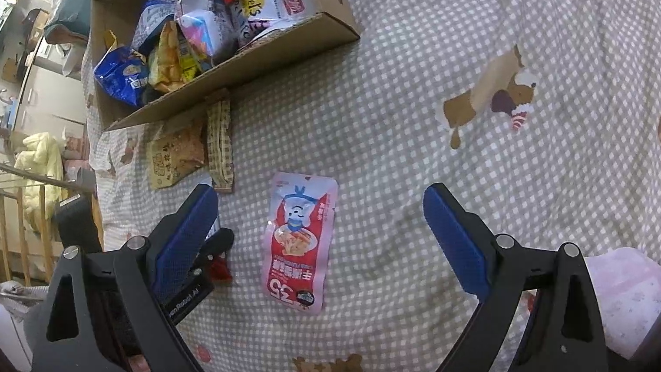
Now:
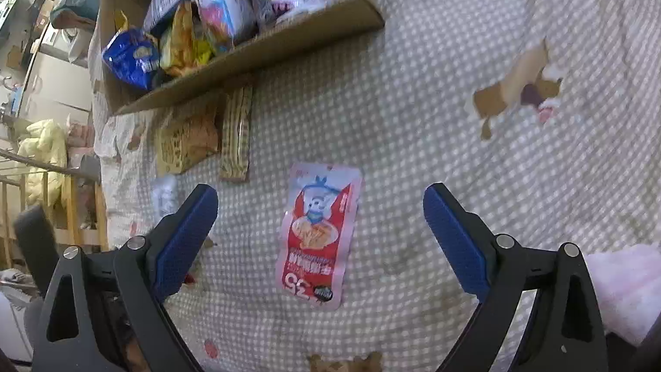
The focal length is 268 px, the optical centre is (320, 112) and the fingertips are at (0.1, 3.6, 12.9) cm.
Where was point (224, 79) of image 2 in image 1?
[207, 94]
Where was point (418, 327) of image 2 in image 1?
[394, 330]
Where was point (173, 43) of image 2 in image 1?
[159, 60]
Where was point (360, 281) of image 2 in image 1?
[339, 286]
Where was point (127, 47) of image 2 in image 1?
[117, 65]
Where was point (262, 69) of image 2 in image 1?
[244, 84]
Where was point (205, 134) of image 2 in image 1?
[192, 148]
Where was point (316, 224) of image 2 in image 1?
[296, 232]
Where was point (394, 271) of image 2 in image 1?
[372, 277]
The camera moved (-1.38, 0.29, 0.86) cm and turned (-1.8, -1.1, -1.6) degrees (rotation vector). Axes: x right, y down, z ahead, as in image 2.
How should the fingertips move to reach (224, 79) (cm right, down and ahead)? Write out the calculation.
Same point in image 1: (207, 94)
Lens distortion: too large to triangulate
Depth by eye ≈ 23.0 cm
Right of the camera ≈ -8.7 cm
Down from the camera ≈ -3.0 cm
Offset = (right, down, depth) - fingertips = (-8.7, -3.0, 23.0) - (0.1, 3.6, 12.9) = (-8.8, -6.6, 10.1) cm
Between the fingers? no
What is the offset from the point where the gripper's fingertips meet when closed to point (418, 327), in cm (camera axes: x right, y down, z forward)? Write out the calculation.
Same point in image 1: (394, 330)
Lens distortion: too large to triangulate
Depth by eye ≈ 12.0 cm
Right of the camera ≈ 6.2 cm
Down from the camera ≈ 13.6 cm
Offset = (right, down, depth) - fingertips = (6.2, 13.6, 12.0) - (0.1, 3.6, 12.9) = (6.1, 10.0, -0.9) cm
Between the fingers? no
